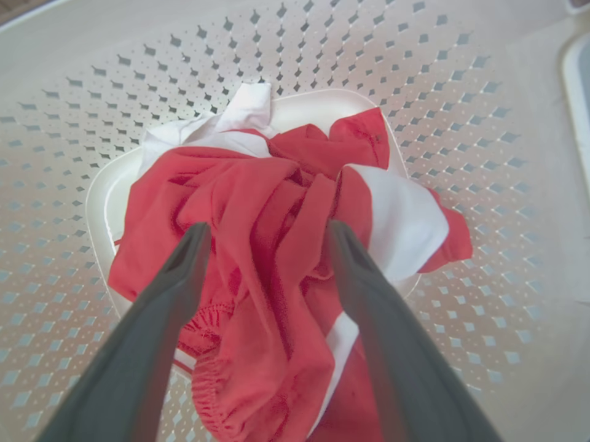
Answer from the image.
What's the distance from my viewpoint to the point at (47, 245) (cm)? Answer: 17.1 cm
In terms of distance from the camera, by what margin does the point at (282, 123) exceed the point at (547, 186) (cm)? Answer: 7.3 cm
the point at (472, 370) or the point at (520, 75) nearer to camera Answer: the point at (520, 75)
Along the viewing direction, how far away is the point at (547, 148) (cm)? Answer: 15.2 cm
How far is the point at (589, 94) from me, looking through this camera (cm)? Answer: 12.5 cm
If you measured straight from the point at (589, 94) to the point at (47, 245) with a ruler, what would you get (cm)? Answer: 28.3 cm
